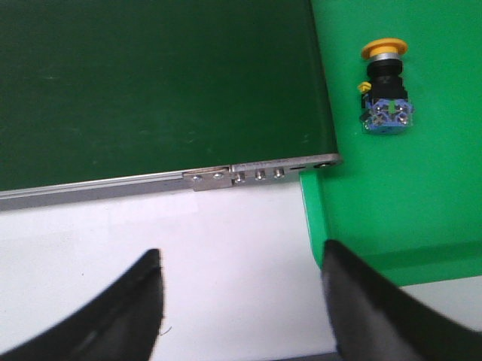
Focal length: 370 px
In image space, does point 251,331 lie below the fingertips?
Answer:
Yes.
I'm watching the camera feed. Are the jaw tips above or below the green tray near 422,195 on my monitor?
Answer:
In the camera image, the jaw tips are below the green tray near 422,195.
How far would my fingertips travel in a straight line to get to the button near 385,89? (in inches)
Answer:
roughly 10.2 inches
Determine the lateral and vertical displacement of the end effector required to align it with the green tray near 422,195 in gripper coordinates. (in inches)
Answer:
It's 6.2 inches to the right and 2.6 inches down.
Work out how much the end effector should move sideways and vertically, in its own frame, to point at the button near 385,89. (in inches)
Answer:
To center the button near 385,89 on the tool axis, the gripper moves 4.8 inches to the right and 1.0 inches up.
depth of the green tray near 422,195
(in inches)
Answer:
13.0 inches from the camera.
